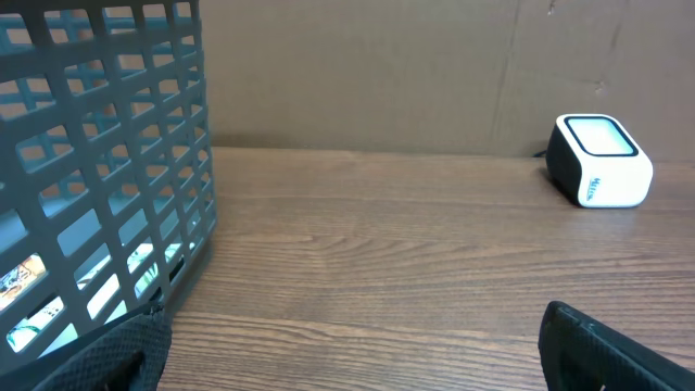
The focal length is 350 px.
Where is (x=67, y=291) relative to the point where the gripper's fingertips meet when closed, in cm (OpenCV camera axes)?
(-13.7, 1.3, 7.6)

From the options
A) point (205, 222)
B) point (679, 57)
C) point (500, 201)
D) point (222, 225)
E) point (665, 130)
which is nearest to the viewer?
point (205, 222)

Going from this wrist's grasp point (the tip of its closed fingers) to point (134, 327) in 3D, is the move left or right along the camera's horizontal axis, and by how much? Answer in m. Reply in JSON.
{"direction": "left", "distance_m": 0.049}

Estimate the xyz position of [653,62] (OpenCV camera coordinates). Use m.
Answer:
(0.449, -0.198, 0.515)

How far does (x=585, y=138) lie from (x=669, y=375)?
1.613 ft

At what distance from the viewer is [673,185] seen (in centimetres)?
51.0

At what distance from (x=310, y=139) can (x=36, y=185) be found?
501 mm

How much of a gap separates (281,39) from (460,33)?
0.275 meters

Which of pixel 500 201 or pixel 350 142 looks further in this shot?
pixel 350 142

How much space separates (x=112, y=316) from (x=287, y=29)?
0.475 m

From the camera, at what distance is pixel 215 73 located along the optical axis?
1.951 ft

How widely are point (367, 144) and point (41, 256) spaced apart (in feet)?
1.694

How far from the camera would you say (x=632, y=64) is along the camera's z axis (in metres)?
0.519

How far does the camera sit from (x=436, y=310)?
31.3 centimetres

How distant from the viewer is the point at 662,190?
0.494 meters

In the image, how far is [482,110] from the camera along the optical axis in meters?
0.576

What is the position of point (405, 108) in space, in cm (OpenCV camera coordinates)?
(9.4, -14.8, 58.8)

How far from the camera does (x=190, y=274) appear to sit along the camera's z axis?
12.72 inches

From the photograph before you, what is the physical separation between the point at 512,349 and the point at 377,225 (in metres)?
0.197

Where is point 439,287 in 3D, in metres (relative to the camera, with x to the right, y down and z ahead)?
(0.087, 0.087, 0.338)

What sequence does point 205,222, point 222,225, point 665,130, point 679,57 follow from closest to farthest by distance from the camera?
1. point 205,222
2. point 222,225
3. point 679,57
4. point 665,130

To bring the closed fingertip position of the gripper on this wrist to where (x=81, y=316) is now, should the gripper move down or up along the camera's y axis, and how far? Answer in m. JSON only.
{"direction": "down", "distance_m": 0.029}

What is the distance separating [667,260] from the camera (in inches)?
14.53

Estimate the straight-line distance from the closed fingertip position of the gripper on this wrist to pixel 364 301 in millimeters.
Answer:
235

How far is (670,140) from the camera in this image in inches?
22.35

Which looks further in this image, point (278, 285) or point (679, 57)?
point (679, 57)

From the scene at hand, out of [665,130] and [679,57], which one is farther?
[665,130]
